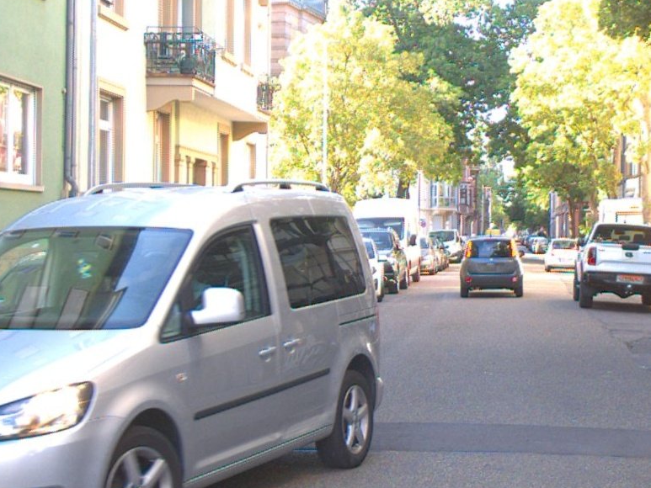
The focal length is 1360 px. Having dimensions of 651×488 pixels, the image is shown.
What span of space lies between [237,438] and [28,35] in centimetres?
1510

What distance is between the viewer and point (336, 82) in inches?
2299

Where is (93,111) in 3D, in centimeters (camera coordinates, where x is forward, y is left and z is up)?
(2386, 406, 222)

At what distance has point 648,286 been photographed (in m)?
29.2

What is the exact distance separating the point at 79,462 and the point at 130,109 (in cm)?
2126

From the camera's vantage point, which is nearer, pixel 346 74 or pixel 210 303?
pixel 210 303

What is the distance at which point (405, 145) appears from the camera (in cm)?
5734

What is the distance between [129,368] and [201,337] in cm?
64

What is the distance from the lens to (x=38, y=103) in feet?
72.5

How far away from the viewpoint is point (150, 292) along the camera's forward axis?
8838 millimetres

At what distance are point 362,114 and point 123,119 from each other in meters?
33.0

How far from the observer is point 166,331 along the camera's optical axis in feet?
22.9

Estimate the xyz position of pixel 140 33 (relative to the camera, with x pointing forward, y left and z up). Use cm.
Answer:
(2772, 377, 409)

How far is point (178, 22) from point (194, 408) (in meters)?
24.1

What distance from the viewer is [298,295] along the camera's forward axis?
8.19 meters

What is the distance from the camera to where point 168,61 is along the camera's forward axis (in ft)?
93.0

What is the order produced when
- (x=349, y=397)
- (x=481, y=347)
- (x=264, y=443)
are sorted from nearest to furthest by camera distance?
(x=264, y=443)
(x=349, y=397)
(x=481, y=347)

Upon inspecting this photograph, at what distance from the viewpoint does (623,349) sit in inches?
744

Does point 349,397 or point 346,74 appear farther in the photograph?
point 346,74

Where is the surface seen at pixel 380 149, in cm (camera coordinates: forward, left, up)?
(5659, -227, 375)

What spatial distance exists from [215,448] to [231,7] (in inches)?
1015

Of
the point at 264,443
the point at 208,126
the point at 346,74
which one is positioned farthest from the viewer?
the point at 346,74

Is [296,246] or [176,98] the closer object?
[296,246]
